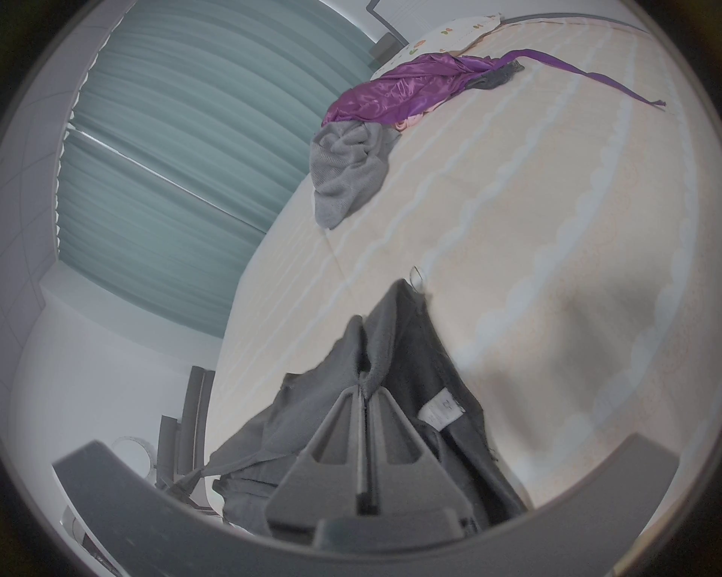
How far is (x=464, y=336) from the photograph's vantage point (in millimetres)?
116

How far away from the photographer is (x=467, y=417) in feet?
0.30

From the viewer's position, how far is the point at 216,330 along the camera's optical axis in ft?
6.87

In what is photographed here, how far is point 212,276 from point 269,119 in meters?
1.47

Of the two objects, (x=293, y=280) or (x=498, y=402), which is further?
(x=293, y=280)

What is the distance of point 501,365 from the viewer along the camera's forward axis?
92 mm

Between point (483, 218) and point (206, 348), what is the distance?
2778mm

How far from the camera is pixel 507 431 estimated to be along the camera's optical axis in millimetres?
73

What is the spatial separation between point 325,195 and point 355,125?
14.8cm

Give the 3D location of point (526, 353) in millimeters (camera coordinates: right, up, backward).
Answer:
(90, -35, -84)

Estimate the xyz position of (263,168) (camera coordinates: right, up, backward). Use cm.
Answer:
(-71.3, 88.2, -119.8)

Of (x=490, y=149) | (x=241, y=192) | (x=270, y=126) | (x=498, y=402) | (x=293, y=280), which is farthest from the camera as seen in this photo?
(x=241, y=192)

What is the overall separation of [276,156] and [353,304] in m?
1.49

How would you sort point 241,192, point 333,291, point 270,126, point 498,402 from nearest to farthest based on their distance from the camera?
1. point 498,402
2. point 333,291
3. point 270,126
4. point 241,192

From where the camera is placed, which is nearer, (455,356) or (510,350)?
(510,350)

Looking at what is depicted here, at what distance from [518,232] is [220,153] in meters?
1.70

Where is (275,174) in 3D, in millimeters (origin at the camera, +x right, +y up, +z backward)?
(-636, 851, -1258)

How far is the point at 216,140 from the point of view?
0.95 metres

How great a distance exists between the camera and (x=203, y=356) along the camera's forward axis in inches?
72.53

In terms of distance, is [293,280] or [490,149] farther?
[293,280]

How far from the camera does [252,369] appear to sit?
1.248ft

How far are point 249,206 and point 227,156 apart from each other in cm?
42.6

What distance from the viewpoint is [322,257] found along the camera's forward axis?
1.067 feet
